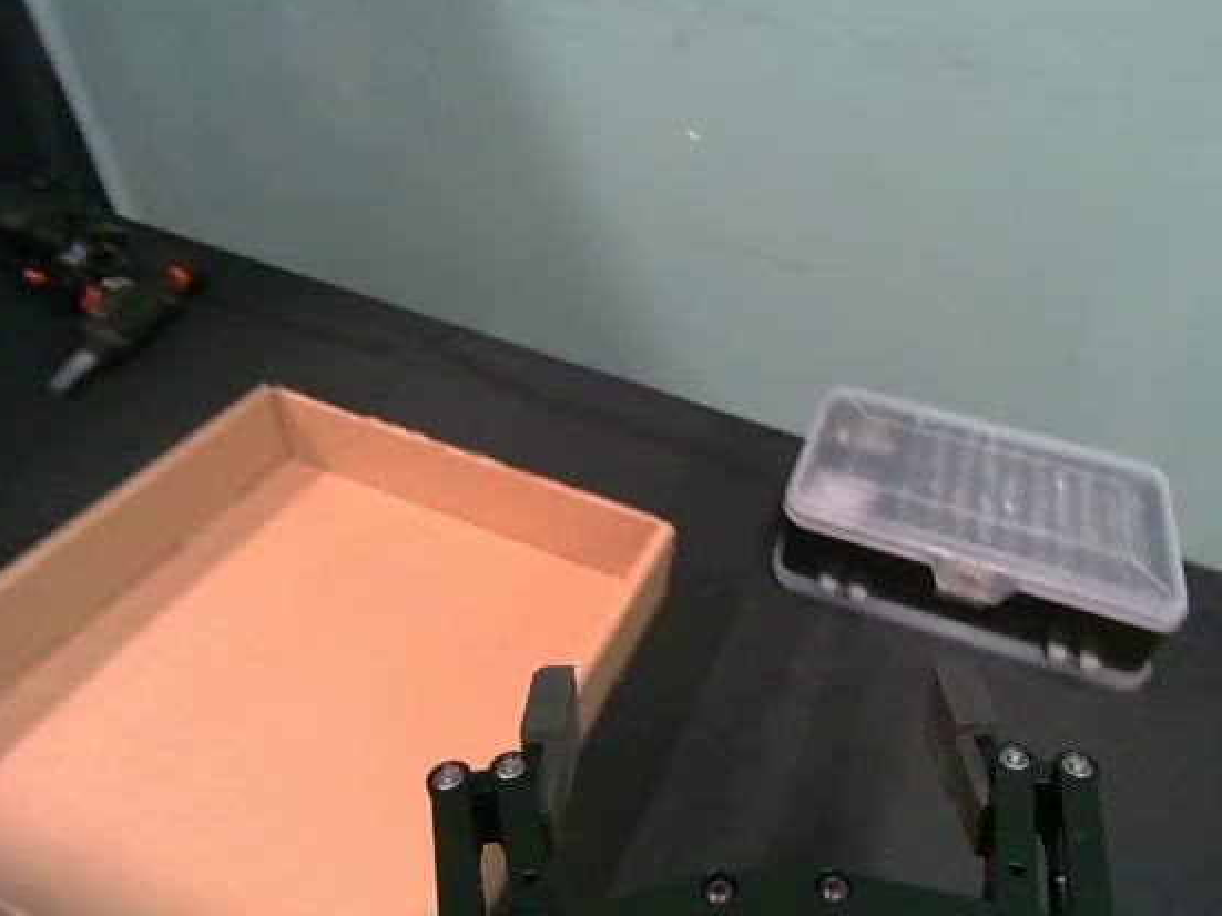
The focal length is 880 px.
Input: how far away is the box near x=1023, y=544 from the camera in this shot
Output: approximately 34.2 centimetres
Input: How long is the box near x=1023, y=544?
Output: approximately 15.3 centimetres
